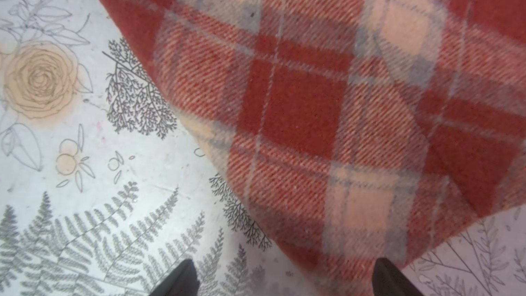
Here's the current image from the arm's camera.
Would the cloth at <352, 100> remain out ahead of the end effector after it moves 19 millimeters forward?
=> yes
Estimate the left/right move needed to align the gripper with the cloth at <352, 100>.
=> Looks like 33 millimeters right.
What is the vertical displacement of the cloth at <352, 100> from the gripper axis in the gripper's own frame?
=> It's 55 millimeters up.
